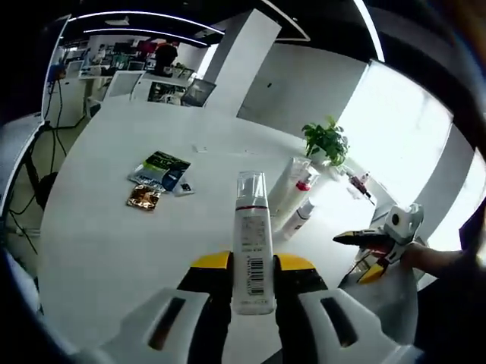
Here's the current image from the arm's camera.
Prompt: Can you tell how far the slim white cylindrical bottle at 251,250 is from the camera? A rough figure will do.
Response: about 4 in

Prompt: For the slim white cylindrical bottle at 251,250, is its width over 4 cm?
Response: no

